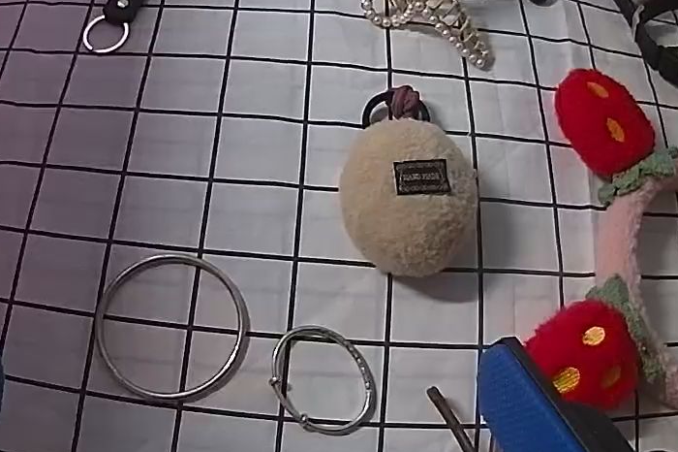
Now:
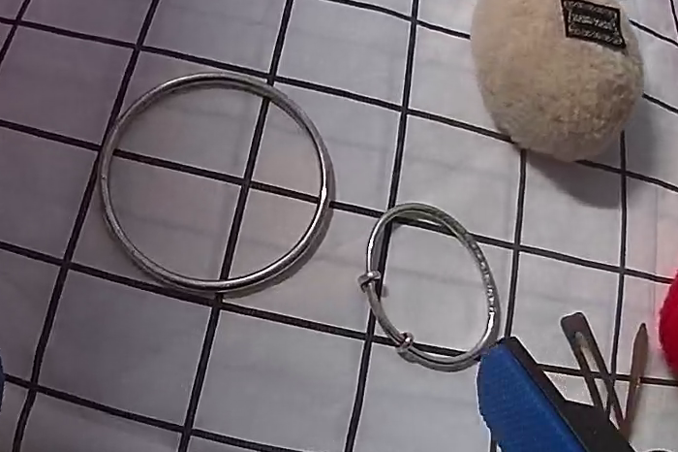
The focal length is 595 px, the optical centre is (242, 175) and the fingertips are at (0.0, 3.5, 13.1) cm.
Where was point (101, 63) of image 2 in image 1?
[87, 256]
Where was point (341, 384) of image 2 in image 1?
[264, 450]
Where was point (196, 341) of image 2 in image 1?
[169, 432]
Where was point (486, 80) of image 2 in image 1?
[349, 229]
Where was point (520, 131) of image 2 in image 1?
[377, 263]
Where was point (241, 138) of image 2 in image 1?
[184, 297]
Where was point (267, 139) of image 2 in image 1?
[201, 295]
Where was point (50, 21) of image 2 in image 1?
[48, 228]
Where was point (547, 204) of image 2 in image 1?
[411, 308]
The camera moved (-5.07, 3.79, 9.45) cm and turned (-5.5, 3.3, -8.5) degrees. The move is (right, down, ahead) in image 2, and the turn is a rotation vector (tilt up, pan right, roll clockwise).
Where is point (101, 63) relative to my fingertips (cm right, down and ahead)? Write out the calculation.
Match in image 1: (87, 256)
Lens distortion: small
Corrected for the turn = (87, 256) rotated by (5.5, -3.3, 8.5) degrees = (45, 173)
Disparity in y = 173 - 63 = 110 px
Pixels from centre = 173 - 175 = -2 px
Depth = (focal length · move down - pixels from centre · move ahead) / disparity = (595 · 3.79 - (-2) · 9.45) / 110 = (2255.05 - (-18.9)) / 110 = 2273.95 / 110 = 20.7 cm
Right of the camera ≈ -5.1 cm
Down from the camera ≈ -4.0 cm
Offset = (right, down, depth) - fingertips = (-5.1, -4.0, 20.7) - (0.0, 3.5, 13.1) = (-5.1, -7.5, 7.6) cm
Is that point where the fingertips would close? no
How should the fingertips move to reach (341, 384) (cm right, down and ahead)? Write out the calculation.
Match in image 1: (264, 450)
Lens distortion: large, but it has little effect on this depth
Corrected for the turn = (264, 450) rotated by (5.5, -3.3, 8.5) degrees = (194, 382)
Disparity in x = 194 - 341 = -147 px
Pixels from centre = 194 - 242 = -48 px
Depth = (focal length · move right - pixels from centre · move ahead) / disparity = (595 · (-5.07) - (-48) · 9.45) / (-147) = (-3016.65 - (-453.6)) / (-147) = -2563.05 / (-147) = 17.4 cm
Right of the camera ≈ 3.1 cm
Down from the camera ≈ 6.5 cm
Offset = (right, down, depth) - fingertips = (3.1, 6.5, 17.4) - (0.0, 3.5, 13.1) = (3.1, 3.0, 4.3) cm
Is that point where the fingertips would close? no
